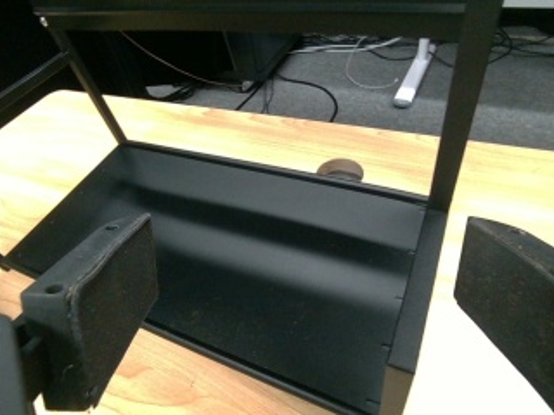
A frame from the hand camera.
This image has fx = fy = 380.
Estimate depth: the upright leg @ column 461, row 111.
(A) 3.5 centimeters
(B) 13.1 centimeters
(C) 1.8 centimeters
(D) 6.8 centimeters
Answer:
B
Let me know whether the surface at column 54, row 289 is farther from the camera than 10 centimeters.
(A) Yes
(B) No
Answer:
B
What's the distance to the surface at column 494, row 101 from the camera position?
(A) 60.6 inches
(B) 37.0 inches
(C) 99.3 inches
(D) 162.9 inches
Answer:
A
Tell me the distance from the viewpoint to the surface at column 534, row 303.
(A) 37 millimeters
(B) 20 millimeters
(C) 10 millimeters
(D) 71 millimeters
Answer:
D
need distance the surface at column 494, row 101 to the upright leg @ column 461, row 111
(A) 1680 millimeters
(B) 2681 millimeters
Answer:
A
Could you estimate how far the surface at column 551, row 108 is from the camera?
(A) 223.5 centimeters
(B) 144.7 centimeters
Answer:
B
